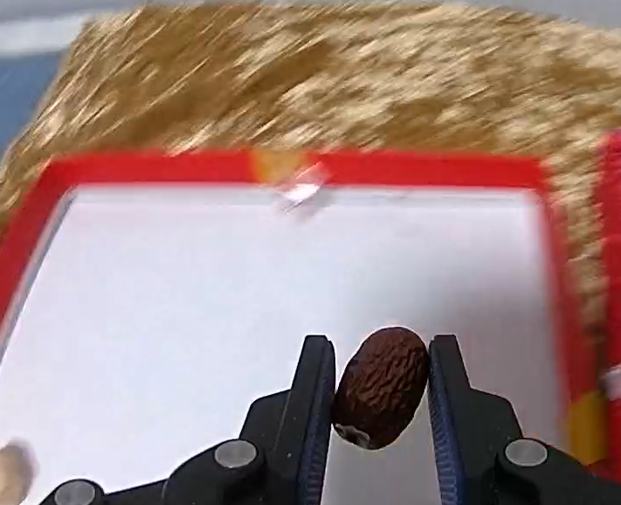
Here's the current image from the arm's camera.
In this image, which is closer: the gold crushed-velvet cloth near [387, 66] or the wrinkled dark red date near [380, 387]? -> Between the gold crushed-velvet cloth near [387, 66] and the wrinkled dark red date near [380, 387], the one more in the foreground is the wrinkled dark red date.
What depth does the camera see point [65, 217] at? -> In this image, the depth of point [65, 217] is roughly 11.7 in.
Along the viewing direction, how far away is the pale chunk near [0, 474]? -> The pale chunk near [0, 474] appears at a camera distance of 7.8 in.
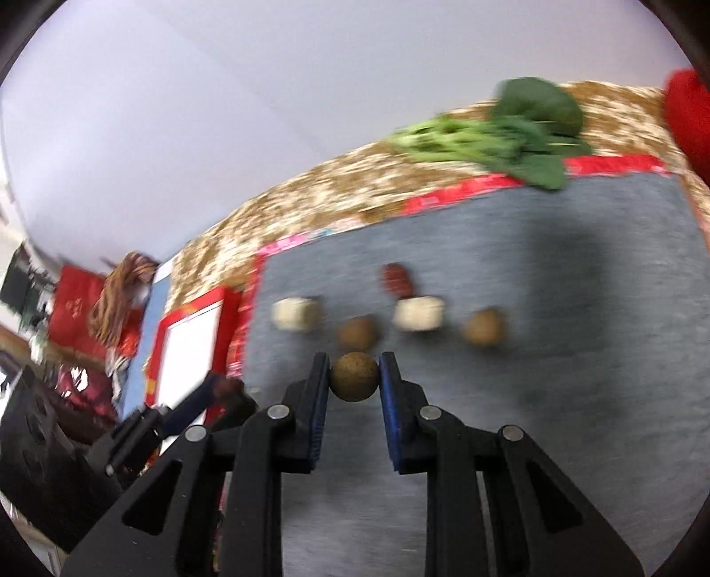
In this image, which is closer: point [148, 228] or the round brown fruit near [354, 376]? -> Between point [148, 228] and the round brown fruit near [354, 376], the one more in the foreground is the round brown fruit near [354, 376].
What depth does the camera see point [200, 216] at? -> In this image, the depth of point [200, 216] is roughly 19.0 in.
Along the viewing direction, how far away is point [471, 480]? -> Point [471, 480] appears at a camera distance of 1.9 in.
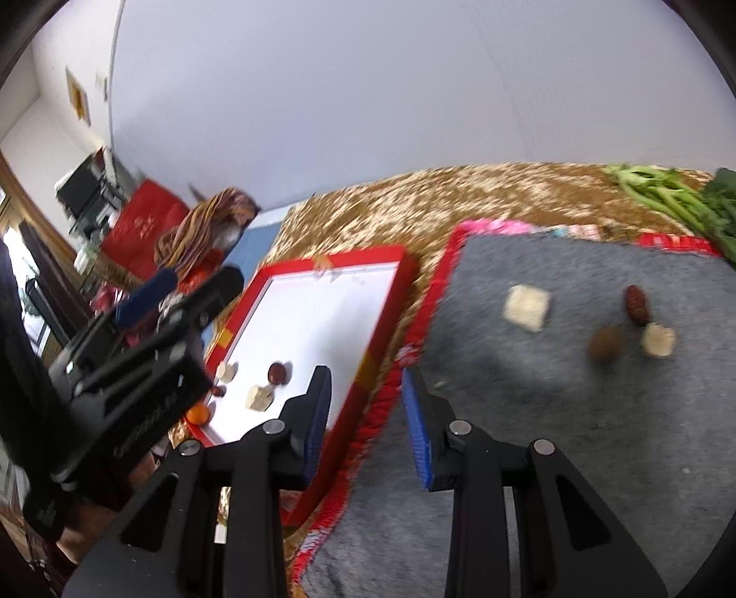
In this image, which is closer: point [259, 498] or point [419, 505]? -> Between point [259, 498] and point [419, 505], the one more in the foreground is point [259, 498].
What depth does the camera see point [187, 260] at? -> In this image, the depth of point [187, 260] is roughly 25.1 in.
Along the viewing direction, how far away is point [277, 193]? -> Point [277, 193] appears at a camera distance of 25.1 in.
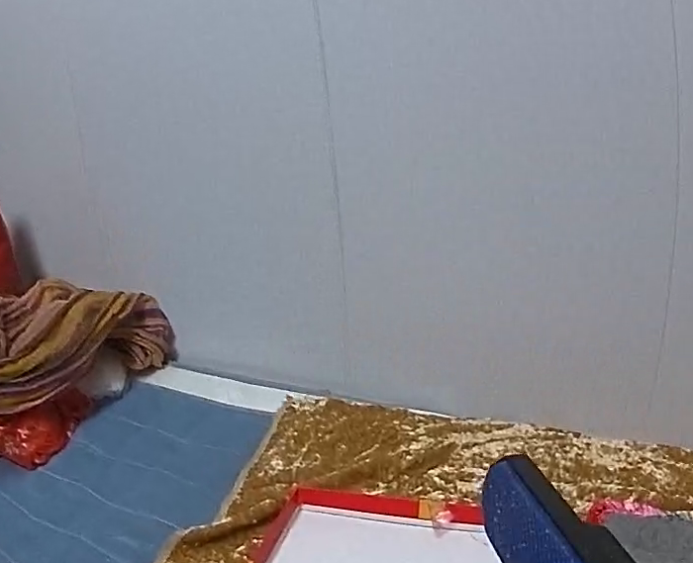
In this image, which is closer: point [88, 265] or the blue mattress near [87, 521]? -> Between point [88, 265] and the blue mattress near [87, 521], the one more in the foreground is the blue mattress near [87, 521].
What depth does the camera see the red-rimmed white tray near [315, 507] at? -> In this image, the depth of the red-rimmed white tray near [315, 507] is roughly 24.0 in.
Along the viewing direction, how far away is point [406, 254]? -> Point [406, 254] appears at a camera distance of 28.3 in.
